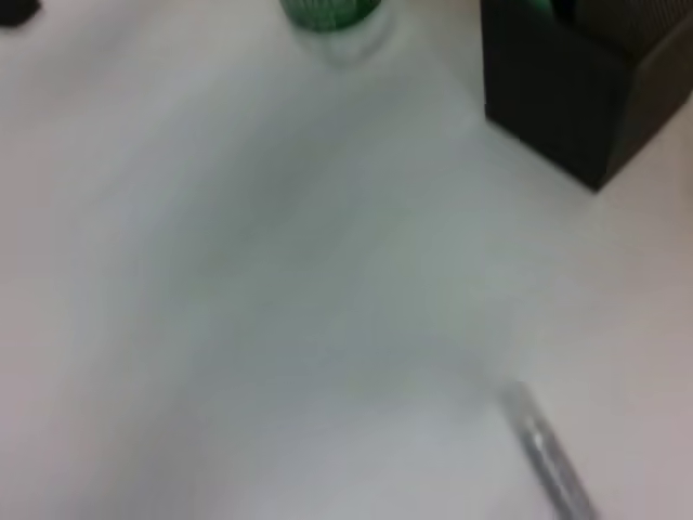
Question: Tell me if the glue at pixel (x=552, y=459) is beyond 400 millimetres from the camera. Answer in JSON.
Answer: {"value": false}

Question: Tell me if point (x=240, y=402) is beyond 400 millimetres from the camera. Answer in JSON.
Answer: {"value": false}

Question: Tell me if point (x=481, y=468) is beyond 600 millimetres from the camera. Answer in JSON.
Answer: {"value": false}

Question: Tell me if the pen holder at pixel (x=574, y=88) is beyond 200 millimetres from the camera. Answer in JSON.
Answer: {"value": true}

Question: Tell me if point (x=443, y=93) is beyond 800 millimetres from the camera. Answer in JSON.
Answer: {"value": false}

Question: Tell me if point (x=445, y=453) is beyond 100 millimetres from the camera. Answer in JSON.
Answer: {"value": true}

